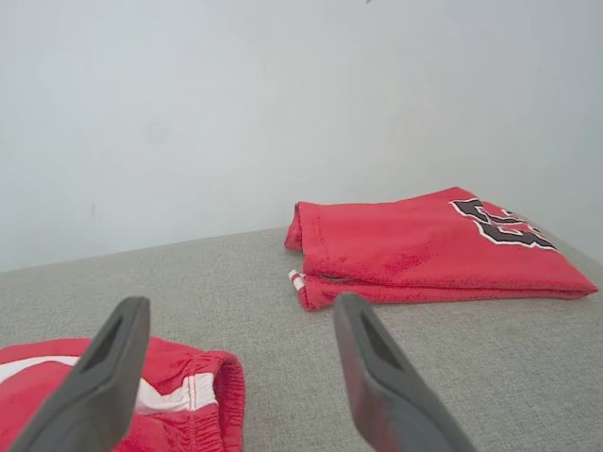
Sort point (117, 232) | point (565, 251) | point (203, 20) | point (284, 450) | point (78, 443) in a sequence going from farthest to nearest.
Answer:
point (117, 232), point (203, 20), point (565, 251), point (284, 450), point (78, 443)

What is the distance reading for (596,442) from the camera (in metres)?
0.23

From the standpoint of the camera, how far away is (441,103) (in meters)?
0.65

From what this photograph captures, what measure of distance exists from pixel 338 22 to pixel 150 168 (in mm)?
290

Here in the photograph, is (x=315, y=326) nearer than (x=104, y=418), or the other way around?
(x=104, y=418)

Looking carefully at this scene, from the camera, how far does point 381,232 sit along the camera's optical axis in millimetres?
388

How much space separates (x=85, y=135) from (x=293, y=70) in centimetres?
27.1

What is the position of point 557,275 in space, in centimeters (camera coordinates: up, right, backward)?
(-3.6, 18.6, -34.8)

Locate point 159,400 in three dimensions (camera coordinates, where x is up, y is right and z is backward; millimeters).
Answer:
(-92, -75, -228)

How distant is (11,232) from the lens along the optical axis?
23.52 inches

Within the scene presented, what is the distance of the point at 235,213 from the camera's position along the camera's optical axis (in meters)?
0.65

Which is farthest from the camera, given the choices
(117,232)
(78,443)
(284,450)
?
(117,232)

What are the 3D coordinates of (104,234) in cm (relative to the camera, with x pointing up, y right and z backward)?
(-1.0, -27.5, -62.3)

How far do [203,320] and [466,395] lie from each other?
185 mm

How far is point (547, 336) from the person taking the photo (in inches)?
12.02

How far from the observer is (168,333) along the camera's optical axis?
31.9 cm

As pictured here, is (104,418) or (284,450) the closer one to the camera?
(104,418)

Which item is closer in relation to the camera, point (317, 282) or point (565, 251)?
point (317, 282)

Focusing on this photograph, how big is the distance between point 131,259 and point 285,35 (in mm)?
326

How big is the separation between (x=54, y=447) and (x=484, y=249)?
0.35 m

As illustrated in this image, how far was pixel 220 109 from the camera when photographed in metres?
0.60

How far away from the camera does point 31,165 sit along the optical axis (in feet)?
1.88

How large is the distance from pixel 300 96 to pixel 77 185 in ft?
1.02
